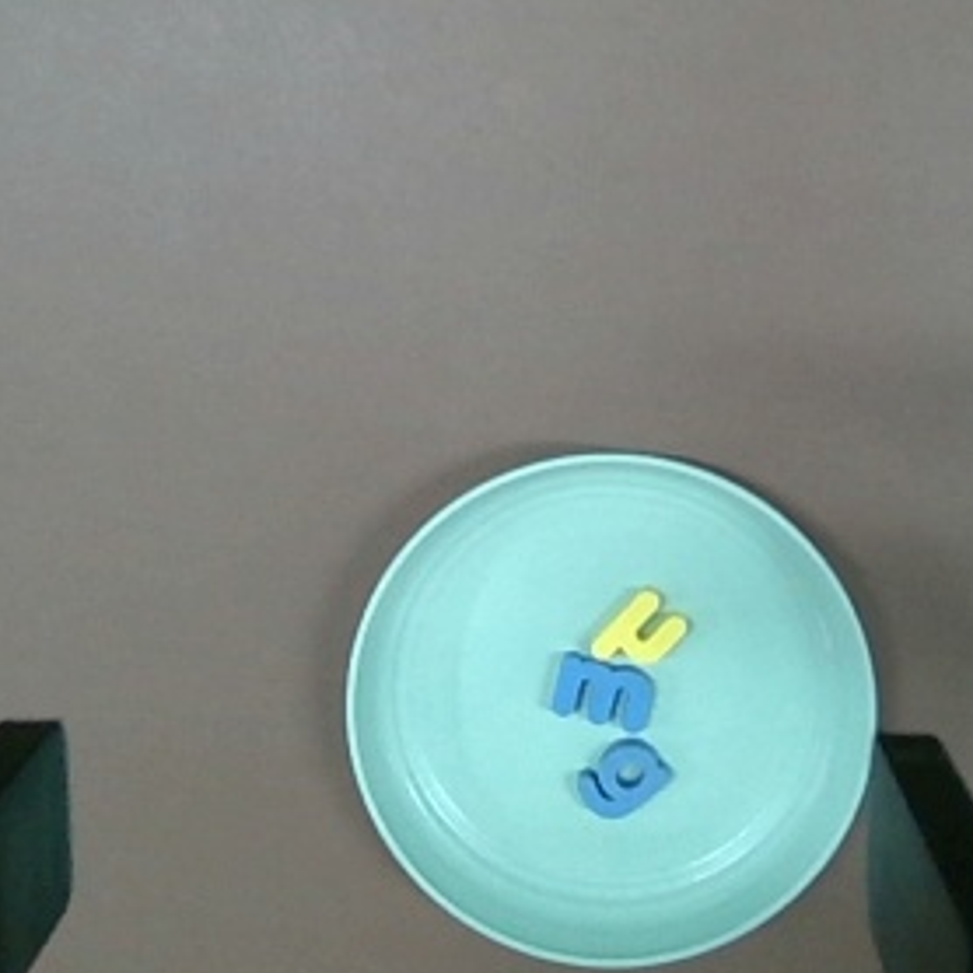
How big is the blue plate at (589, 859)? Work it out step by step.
True size: about 19.9 cm
Opposite edges: (348, 710), (873, 710)
Size in the image = 873 - 348 = 525 px
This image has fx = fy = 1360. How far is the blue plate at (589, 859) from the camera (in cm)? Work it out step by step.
Distance = focal length * true size / size in the image = 1360 * 19.9 / 525 = 51.6 cm
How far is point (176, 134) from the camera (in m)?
0.528
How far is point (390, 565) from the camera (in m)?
0.508
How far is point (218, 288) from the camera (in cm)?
53.1
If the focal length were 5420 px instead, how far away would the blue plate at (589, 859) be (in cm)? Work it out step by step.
Distance = focal length * true size / size in the image = 5420 * 19.9 / 525 = 205.4 cm
